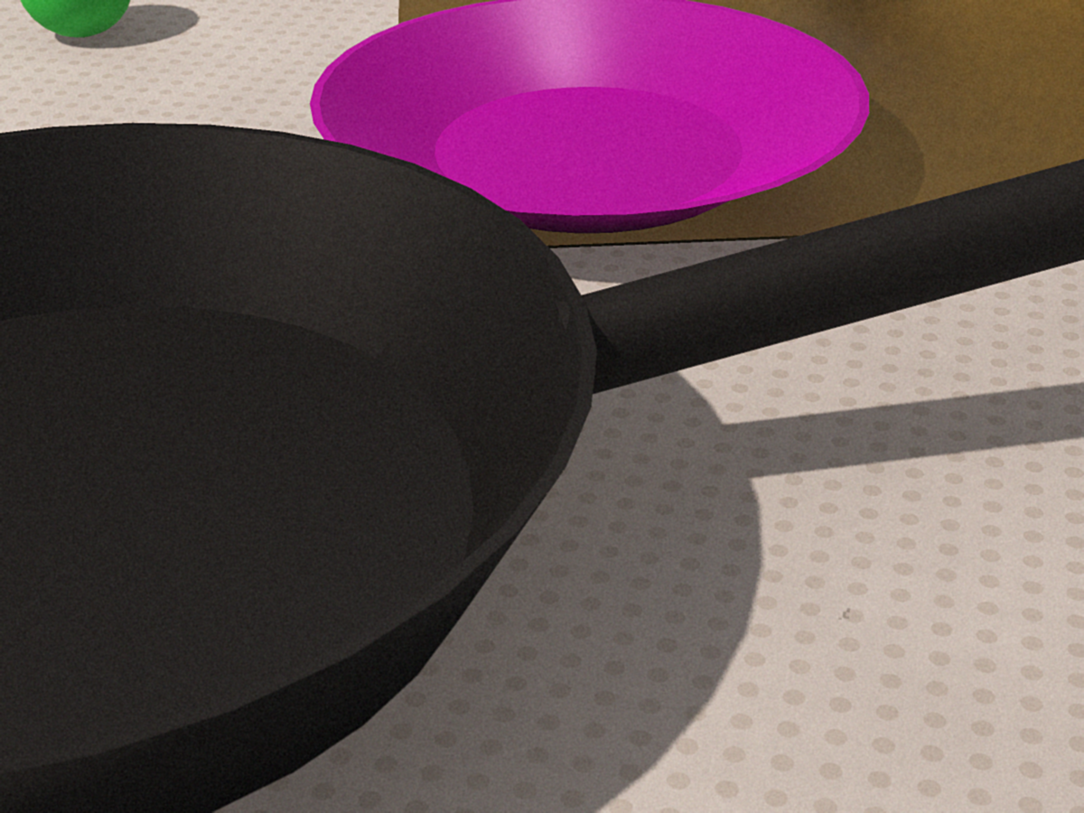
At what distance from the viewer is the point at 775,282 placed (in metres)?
0.35

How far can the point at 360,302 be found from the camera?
42.1 centimetres

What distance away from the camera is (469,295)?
1.296 feet

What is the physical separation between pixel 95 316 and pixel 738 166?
0.650 ft

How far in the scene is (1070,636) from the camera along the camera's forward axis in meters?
0.33

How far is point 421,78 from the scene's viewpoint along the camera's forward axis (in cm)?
54.4

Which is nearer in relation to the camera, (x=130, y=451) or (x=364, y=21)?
(x=130, y=451)

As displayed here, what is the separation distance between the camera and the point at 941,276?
1.173 ft

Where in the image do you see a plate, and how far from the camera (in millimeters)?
(596,106), 545 millimeters

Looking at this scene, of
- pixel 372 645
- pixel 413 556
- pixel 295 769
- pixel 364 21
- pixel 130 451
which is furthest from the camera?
pixel 364 21

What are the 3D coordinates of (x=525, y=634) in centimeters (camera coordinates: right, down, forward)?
(-0.3, 4.6, 33.4)

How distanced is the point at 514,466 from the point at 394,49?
0.24m

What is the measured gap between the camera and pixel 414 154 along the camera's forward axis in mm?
508

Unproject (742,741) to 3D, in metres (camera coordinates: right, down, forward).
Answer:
(0.038, 0.063, 0.309)

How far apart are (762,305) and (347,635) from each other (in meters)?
0.11

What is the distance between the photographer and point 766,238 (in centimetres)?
47.5

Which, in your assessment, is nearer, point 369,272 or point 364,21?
point 369,272

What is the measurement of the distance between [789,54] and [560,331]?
22.3 cm
